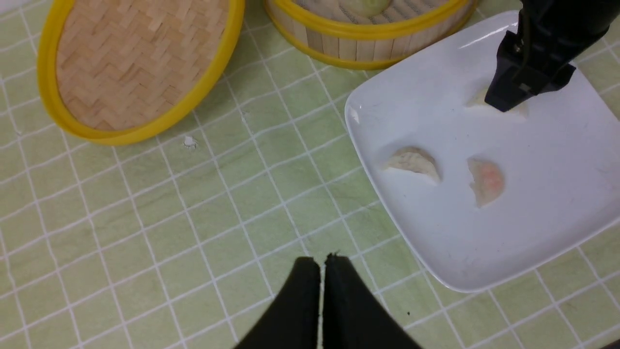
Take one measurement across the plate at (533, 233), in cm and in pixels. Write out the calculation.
True size ≈ 23.9 cm
Edges: (437, 43), (552, 258)
Size in the image = √((552 - 437)² + (258 - 43)²) = 244 px
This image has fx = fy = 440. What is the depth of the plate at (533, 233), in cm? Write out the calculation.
Depth = focal length × true size / size in the image = 440 × 23.9 / 244 = 43.1 cm
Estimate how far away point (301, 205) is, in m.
0.447
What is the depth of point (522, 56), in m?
0.317
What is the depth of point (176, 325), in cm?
42.7
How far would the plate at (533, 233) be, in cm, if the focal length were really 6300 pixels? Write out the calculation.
Depth = focal length × true size / size in the image = 6300 × 23.9 / 244 = 617.1 cm
